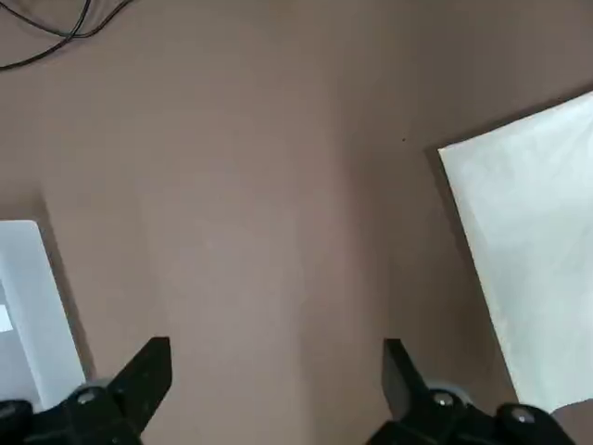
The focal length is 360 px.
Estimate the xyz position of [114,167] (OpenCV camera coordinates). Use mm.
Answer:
(-289, -95, 563)

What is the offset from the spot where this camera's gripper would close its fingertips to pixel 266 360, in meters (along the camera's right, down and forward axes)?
(-0.044, 0.168, 0.437)

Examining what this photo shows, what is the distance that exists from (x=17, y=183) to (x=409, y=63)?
2.105ft

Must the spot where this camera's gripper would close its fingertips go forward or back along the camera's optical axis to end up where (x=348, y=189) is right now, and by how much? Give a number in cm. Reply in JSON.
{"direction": "forward", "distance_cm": 40.5}

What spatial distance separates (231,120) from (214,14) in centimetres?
15.8

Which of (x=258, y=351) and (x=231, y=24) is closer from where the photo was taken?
(x=231, y=24)

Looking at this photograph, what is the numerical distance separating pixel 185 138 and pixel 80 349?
1.297 feet

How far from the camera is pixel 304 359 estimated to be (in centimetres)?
59.2

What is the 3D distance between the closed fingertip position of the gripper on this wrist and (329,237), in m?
0.419

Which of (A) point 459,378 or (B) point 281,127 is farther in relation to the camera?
(A) point 459,378

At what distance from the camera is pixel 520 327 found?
1.900ft

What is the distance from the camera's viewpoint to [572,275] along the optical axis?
568 millimetres

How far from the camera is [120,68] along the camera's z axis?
54.7cm

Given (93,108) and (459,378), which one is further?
(459,378)

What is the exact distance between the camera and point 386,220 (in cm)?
56.5

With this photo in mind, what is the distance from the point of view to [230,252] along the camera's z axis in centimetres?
57.5

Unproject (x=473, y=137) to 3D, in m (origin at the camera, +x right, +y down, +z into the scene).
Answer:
(0.270, -0.138, 0.549)

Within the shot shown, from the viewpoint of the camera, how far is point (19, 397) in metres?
0.600

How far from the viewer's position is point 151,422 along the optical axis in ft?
1.998

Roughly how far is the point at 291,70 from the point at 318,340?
42.7 cm

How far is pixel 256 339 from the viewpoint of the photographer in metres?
0.590

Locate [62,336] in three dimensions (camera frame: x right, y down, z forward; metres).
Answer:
(-0.376, 0.175, 0.569)

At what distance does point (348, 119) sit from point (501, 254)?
322 millimetres

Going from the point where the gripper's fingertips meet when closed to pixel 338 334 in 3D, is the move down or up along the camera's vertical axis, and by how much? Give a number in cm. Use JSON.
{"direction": "down", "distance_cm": 12.3}

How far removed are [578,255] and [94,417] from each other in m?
0.687
